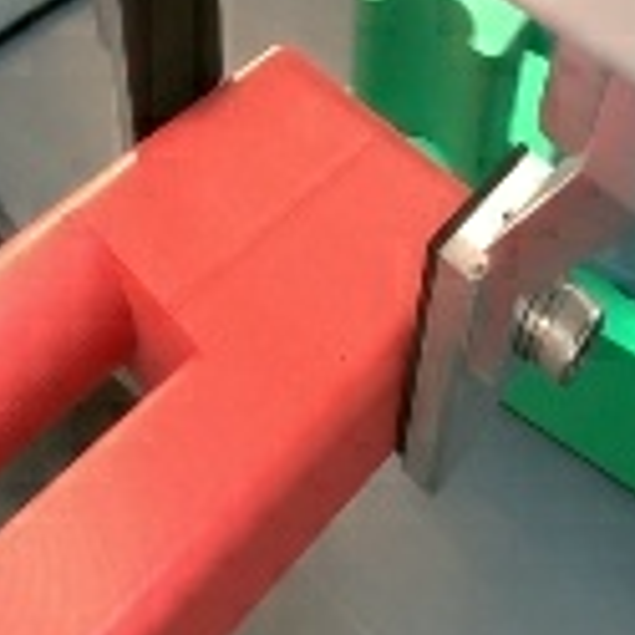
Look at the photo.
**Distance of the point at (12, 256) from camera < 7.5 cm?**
Nope

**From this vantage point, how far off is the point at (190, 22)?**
About 15.9 cm

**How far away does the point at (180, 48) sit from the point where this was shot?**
About 16.0 cm

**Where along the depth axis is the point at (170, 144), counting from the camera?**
About 15.2 cm

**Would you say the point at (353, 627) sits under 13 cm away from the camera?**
Nope

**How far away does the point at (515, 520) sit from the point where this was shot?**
About 30.5 cm

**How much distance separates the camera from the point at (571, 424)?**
About 31.6 cm

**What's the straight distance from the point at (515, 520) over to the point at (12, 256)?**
About 22.3 cm

